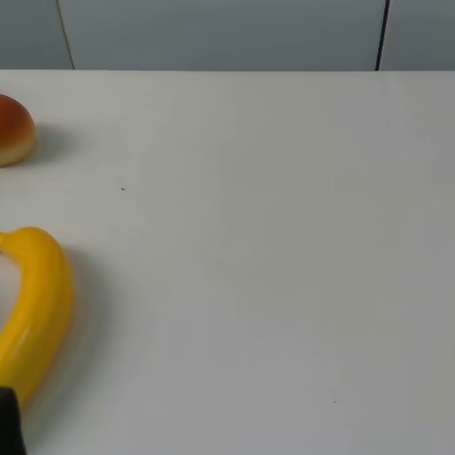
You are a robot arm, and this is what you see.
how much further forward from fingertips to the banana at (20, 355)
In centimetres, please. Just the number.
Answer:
24
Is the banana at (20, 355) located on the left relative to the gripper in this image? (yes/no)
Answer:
Yes.
